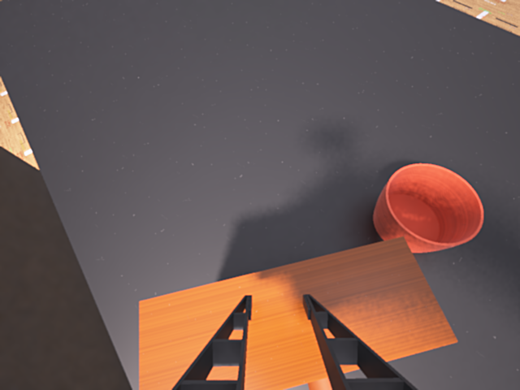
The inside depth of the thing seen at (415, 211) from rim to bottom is 2.8 inches.
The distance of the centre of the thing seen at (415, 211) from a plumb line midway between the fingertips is 9.3 inches.
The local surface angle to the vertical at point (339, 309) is 90°.
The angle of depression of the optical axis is 63°.
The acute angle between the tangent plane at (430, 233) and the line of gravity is 90°.
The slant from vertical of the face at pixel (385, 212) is 3°.
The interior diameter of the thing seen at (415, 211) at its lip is 4.3 inches.
